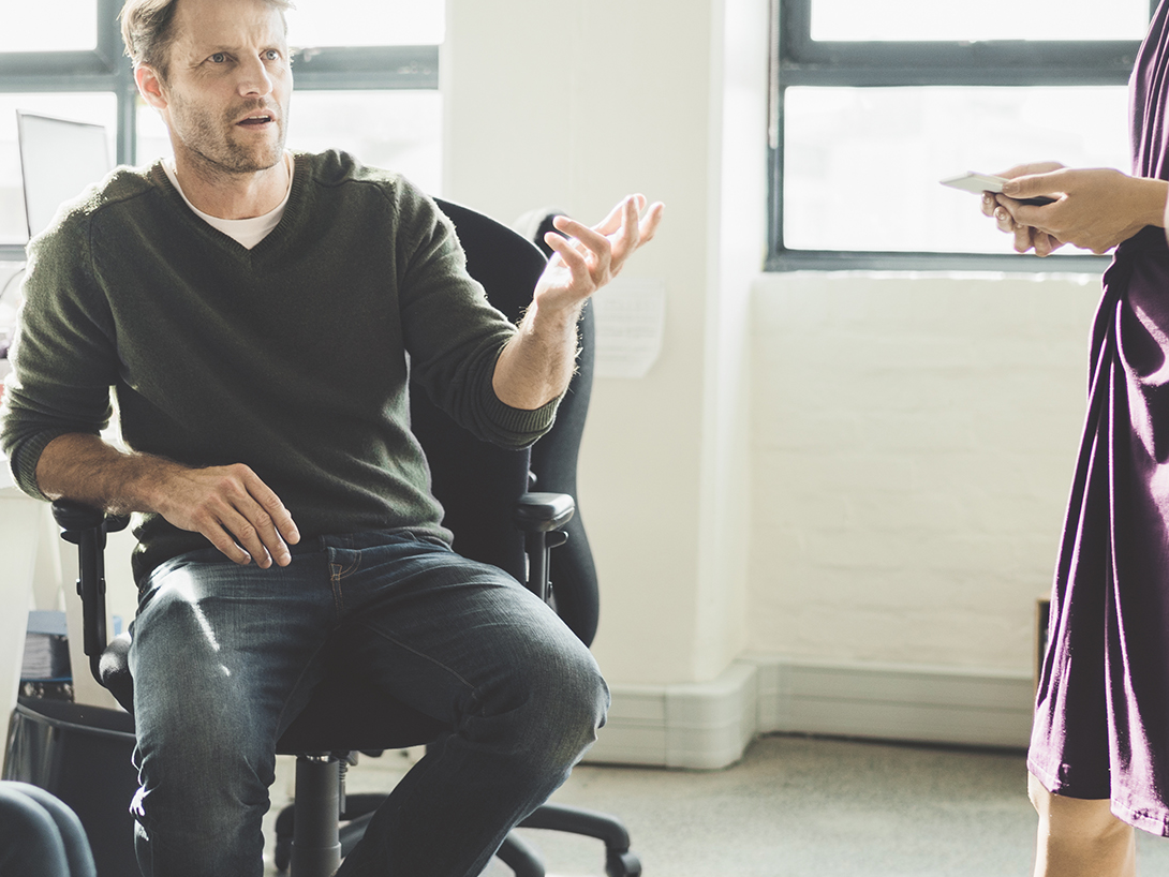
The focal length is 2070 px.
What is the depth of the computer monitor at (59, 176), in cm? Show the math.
Endpoints: (28, 112), (28, 241)
True span ≈ 21.2 cm
Span in the image = 241 − 112 = 129 px
Depth = focal length × true span / span in the image = 2070 × 21.2 / 129 = 340.2 cm
